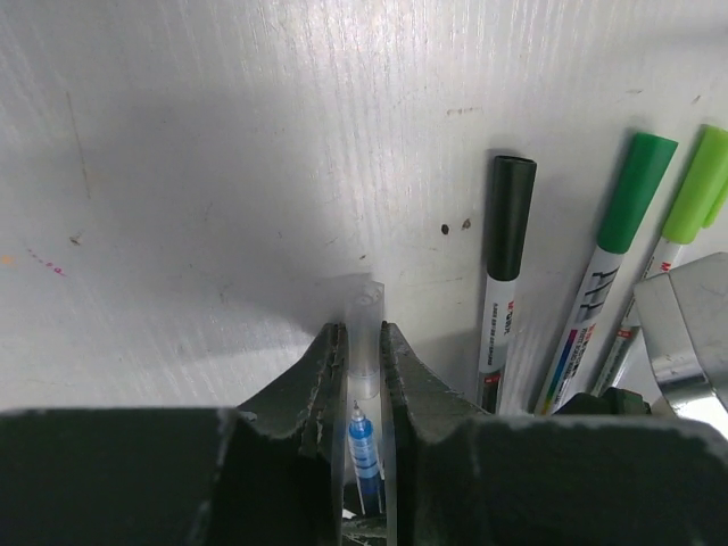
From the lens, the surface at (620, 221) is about 0.153 m away.
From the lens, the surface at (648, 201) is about 0.147 m away.
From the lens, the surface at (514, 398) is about 0.206 m away.
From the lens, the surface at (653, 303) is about 0.112 m away.
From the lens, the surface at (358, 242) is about 0.135 m away.
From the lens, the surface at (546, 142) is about 0.135 m away.
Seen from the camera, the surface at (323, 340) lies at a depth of 0.122 m.
